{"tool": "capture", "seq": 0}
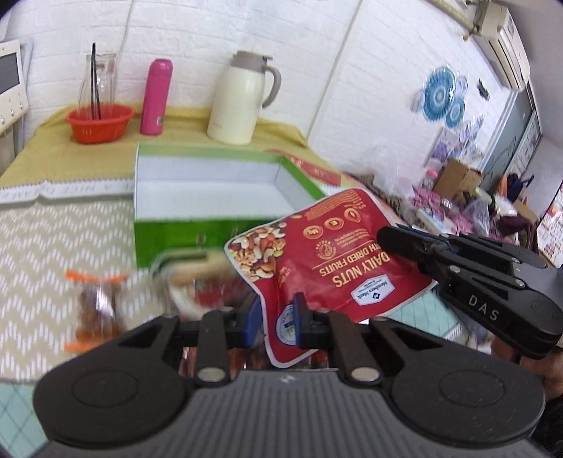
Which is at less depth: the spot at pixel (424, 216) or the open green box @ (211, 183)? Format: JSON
{"result": "open green box @ (211, 183)"}
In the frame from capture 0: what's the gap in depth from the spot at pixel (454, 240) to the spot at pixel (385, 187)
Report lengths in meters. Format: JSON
{"result_m": 0.802}
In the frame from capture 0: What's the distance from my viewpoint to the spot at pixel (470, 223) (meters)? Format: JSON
{"result_m": 1.187}
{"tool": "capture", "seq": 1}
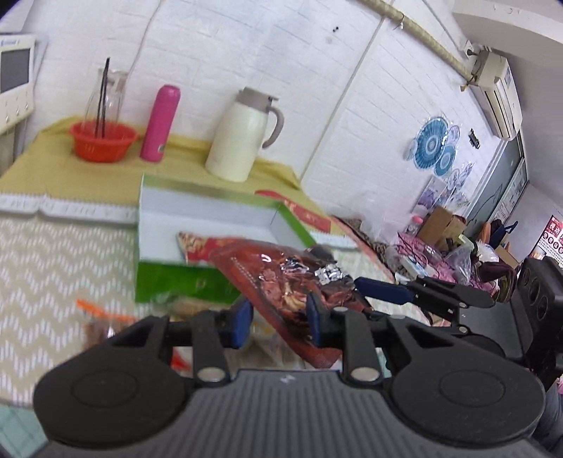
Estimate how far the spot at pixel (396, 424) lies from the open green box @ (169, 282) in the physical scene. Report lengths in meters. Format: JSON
{"result_m": 0.266}
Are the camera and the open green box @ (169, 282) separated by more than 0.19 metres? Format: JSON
{"result": true}
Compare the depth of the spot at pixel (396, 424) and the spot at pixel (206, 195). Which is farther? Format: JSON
{"result": "spot at pixel (206, 195)"}
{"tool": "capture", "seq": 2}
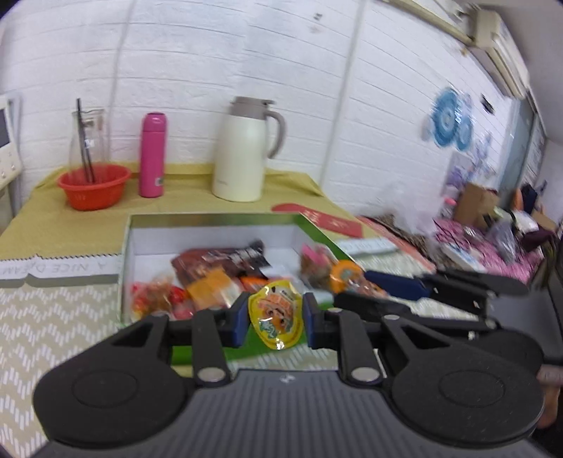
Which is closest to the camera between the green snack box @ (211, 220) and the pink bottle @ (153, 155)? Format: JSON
{"result": "green snack box"}
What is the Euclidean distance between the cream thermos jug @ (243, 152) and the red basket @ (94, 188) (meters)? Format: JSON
{"result_m": 0.350}
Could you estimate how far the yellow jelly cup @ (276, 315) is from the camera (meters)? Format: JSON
{"result_m": 0.142}
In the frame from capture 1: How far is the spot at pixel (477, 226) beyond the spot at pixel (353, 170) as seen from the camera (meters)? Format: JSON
{"result_m": 1.234}
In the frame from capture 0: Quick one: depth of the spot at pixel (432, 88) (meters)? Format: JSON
{"result_m": 1.007}
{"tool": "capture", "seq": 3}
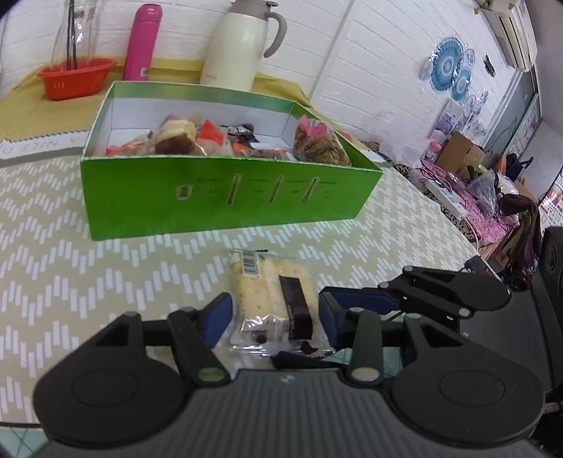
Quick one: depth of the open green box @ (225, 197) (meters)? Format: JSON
{"result_m": 0.194}
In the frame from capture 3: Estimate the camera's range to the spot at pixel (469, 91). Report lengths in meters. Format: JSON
{"result_m": 1.126}
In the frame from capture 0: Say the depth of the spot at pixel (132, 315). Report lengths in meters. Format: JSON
{"result_m": 0.213}
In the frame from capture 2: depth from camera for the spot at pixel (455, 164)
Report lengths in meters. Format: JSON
{"result_m": 1.238}
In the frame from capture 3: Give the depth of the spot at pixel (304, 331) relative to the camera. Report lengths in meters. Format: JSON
{"result_m": 0.158}
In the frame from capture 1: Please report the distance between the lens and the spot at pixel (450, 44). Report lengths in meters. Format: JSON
{"result_m": 0.839}
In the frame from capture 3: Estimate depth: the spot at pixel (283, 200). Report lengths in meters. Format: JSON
{"result_m": 0.228}
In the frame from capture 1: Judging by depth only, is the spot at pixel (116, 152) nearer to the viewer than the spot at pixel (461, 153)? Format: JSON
{"result": true}
